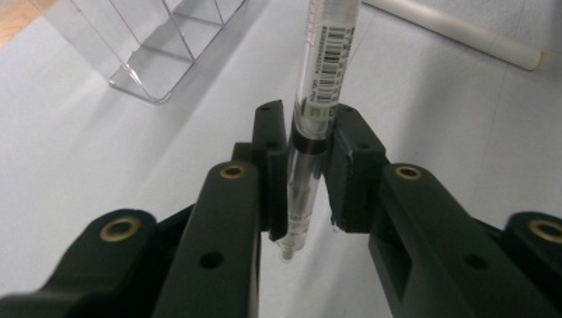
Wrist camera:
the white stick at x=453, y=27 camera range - 20 cm
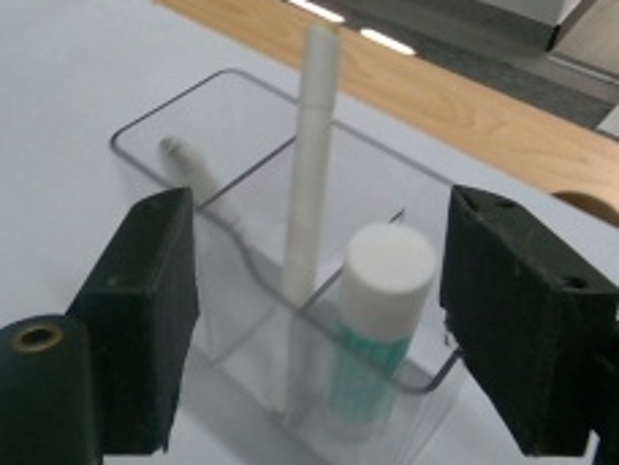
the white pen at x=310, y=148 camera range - 20 cm
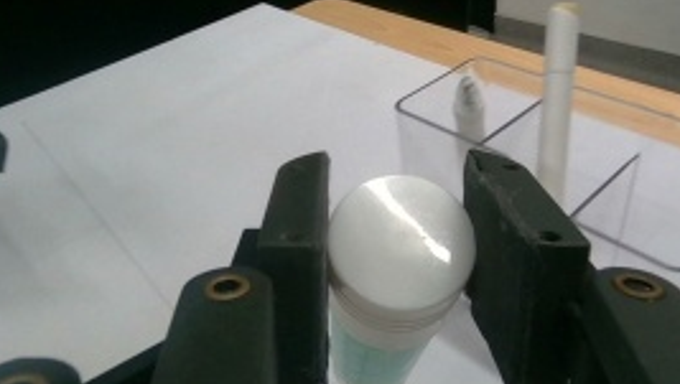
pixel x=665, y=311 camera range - 6 cm
